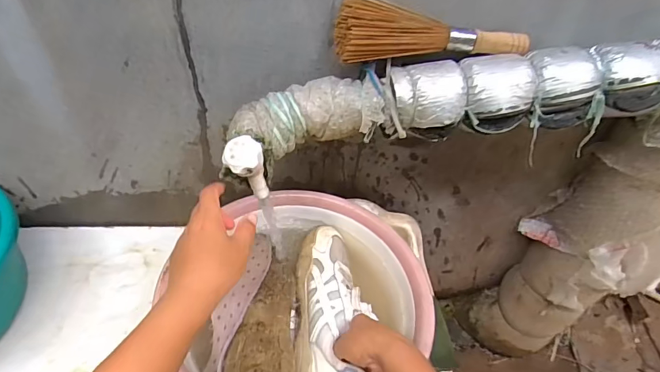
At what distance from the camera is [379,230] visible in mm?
616

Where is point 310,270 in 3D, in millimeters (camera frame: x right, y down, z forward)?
(-28, 117, 584)

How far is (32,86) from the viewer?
0.577m

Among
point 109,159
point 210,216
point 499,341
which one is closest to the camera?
point 210,216

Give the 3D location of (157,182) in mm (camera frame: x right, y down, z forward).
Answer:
(-305, -7, 736)

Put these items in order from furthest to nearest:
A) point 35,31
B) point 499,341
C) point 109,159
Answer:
point 499,341 > point 109,159 > point 35,31

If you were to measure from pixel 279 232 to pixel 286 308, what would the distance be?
99 millimetres

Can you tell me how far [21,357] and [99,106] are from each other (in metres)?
0.400

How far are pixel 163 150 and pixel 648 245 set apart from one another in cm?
89.1

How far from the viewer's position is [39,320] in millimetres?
668

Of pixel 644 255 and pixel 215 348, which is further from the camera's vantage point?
pixel 644 255

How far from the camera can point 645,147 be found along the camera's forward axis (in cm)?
61.2

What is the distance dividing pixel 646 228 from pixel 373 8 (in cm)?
55.8

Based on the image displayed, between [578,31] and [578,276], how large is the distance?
17.80 inches

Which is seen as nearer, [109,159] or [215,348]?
[215,348]

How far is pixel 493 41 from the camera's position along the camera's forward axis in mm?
544

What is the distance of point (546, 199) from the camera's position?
0.836 meters

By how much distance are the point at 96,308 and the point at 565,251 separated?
2.749ft

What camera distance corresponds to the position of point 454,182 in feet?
2.583

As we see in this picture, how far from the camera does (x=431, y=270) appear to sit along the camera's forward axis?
102.5 cm

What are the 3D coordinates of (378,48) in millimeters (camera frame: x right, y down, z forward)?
(57, -163, 503)

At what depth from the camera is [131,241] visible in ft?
2.643

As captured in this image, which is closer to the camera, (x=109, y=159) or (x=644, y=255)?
(x=109, y=159)
